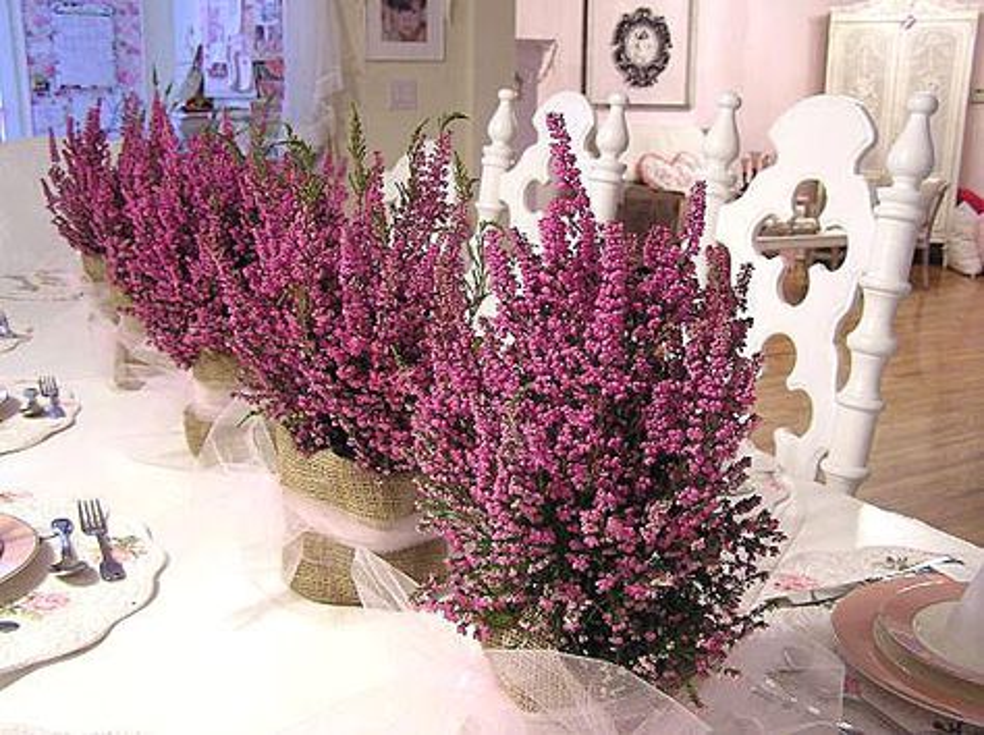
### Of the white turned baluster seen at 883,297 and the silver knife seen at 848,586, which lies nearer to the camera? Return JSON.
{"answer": "silver knife"}

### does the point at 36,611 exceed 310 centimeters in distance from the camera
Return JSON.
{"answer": false}

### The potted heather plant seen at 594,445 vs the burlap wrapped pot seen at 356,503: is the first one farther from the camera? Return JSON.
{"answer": false}

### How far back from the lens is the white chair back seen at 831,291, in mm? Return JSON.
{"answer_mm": 1748}

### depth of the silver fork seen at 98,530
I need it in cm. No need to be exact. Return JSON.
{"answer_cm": 137}

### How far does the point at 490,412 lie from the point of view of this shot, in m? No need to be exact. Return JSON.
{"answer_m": 1.01}

